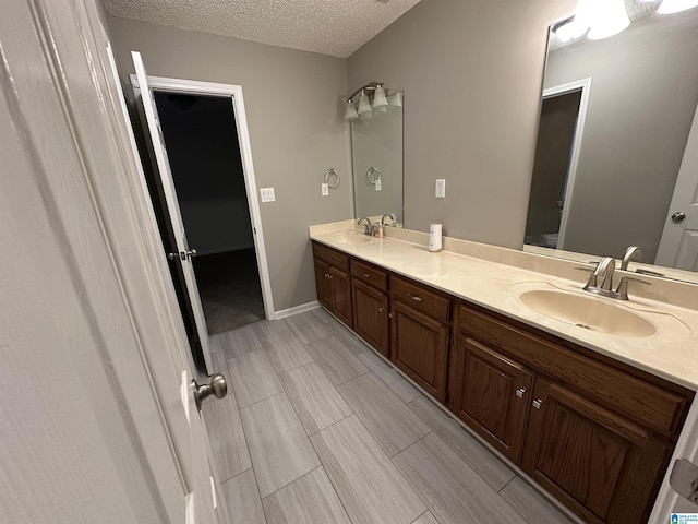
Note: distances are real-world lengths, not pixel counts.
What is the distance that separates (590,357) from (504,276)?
64 cm

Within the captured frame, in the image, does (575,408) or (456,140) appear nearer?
(575,408)

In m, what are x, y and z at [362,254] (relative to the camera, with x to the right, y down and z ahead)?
(0.10, -0.05, 2.09)

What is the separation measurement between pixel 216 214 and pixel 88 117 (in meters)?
5.79

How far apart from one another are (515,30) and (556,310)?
4.81 feet

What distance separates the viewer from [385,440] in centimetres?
151

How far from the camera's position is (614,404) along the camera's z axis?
903 millimetres

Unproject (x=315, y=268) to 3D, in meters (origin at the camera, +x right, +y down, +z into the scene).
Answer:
(-0.36, 0.06, 2.99)

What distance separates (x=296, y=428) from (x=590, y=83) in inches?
90.4

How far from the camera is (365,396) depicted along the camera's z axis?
1.80 m

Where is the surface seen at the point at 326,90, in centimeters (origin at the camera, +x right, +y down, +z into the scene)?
(-21, -163, 265)

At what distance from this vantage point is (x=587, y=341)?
933 mm

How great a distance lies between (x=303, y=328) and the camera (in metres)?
2.70

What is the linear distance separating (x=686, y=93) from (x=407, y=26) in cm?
165

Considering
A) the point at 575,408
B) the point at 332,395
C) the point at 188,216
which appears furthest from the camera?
the point at 188,216

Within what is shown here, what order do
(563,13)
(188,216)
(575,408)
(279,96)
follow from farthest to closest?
(188,216)
(279,96)
(563,13)
(575,408)

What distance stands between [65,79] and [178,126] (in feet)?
19.1

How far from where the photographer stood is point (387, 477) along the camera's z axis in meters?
1.33

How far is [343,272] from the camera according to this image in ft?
7.88

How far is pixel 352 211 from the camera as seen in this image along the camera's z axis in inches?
121

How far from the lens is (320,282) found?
2926 mm

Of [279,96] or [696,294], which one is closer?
[696,294]

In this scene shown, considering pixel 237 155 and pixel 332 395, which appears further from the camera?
pixel 237 155
